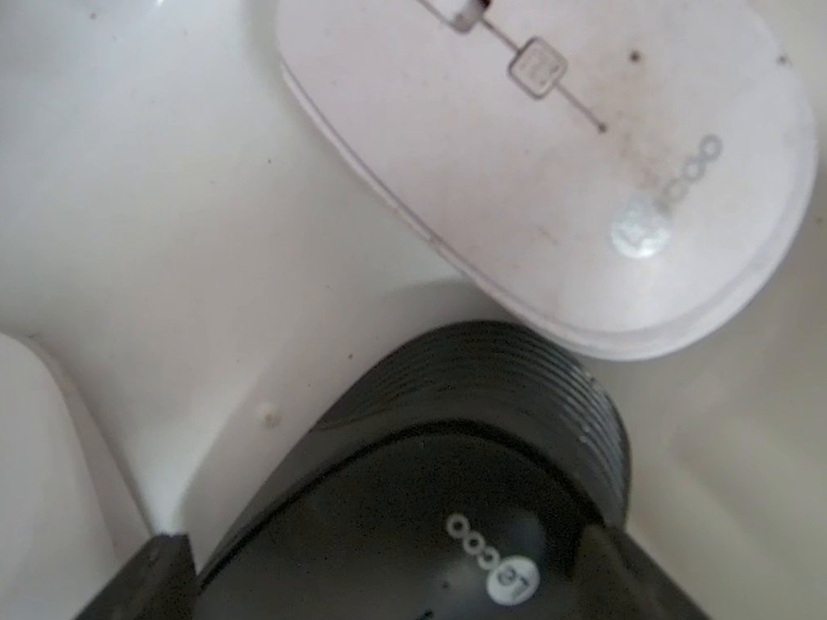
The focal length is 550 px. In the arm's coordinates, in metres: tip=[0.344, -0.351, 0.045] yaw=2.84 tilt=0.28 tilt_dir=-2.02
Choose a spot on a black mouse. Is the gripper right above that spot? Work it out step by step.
Black mouse: at (391, 569)
Where the gripper would land: (385, 543)
Error right in the picture ~ 0.001 m
Error up in the picture ~ -0.005 m
Picture right, in the arm's axes = (cos(yaw), sin(yaw)) = (cos(2.84), sin(2.84)) = (-0.955, 0.297)
Picture up, in the arm's axes = (-sin(yaw), cos(yaw)) = (-0.297, -0.955)
Move = error right * picture right + error up * picture up = 0.001 * (-0.955, 0.297) + (-0.005) * (-0.297, -0.955) = (0.001, 0.005) m
Goal = tip + move = (0.344, -0.351) + (0.001, 0.005) = (0.345, -0.346) m
Length of the move = sqrt(0.001**2 + 0.005**2) = 0.005 m
Lined up (within 0.02 m)? 0.005 < 0.02, so yes
